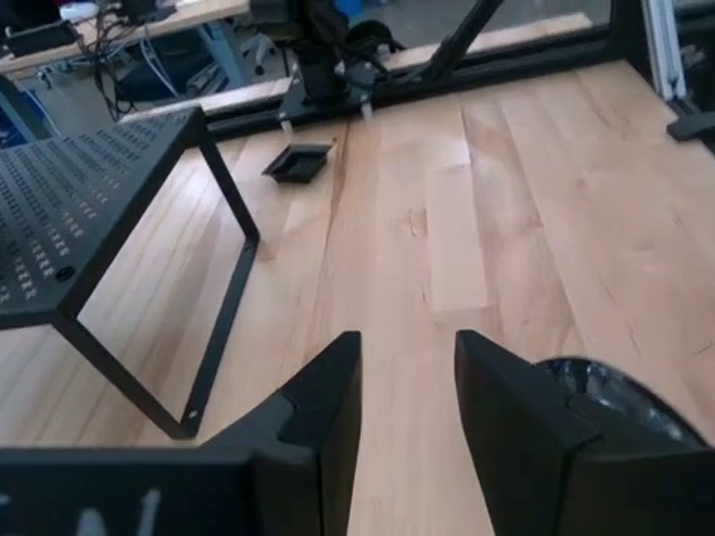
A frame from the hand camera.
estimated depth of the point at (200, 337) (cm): 39.0
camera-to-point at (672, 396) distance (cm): 25.9
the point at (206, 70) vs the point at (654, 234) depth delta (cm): 230.7
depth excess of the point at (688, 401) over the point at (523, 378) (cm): 17.7
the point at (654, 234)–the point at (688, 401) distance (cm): 14.1
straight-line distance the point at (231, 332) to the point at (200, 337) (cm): 2.7
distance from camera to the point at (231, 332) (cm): 38.5
